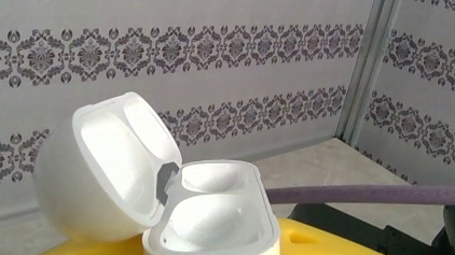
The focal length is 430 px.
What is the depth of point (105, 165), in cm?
7.0
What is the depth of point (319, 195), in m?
0.198
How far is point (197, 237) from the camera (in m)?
0.072
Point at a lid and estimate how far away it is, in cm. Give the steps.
Position in the image: (107, 165)
Endpoints: (70, 118), (145, 229)
Size in the image = sqrt((145 - 70)^2 + (229 - 118)^2) = 134 px
Physical size ≈ 2.2 cm
Depth = focal length * physical size / size in the image = 430 * 2.2 / 134 = 7.1 cm
